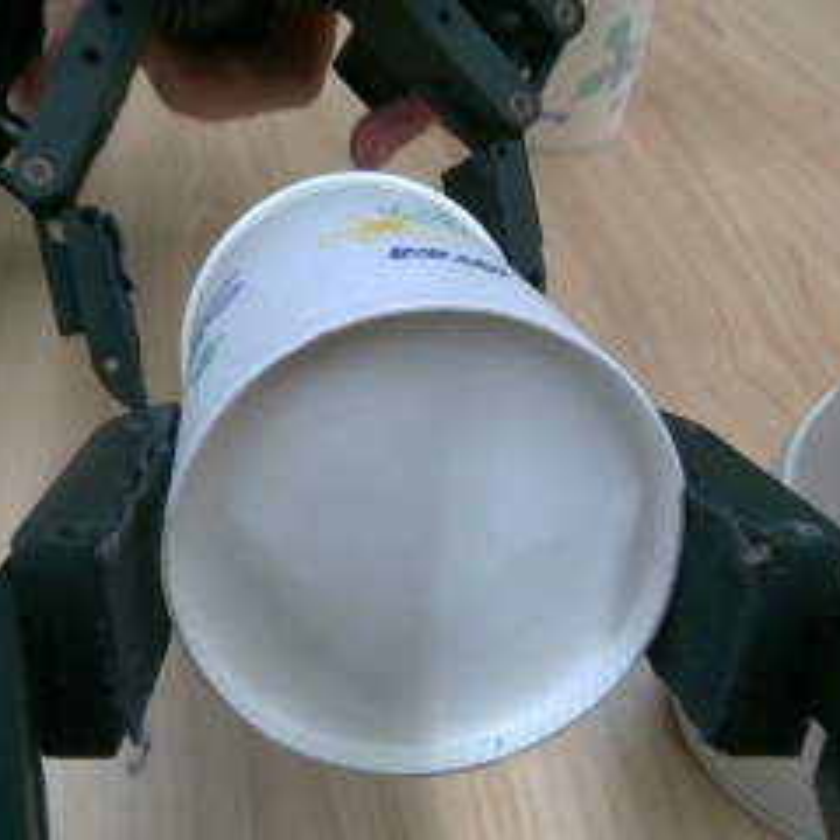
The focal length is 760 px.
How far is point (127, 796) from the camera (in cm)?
20.9
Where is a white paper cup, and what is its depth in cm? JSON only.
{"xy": [428, 495], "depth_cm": 7.7}
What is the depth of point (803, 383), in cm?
25.5
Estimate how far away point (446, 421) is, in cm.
7.5
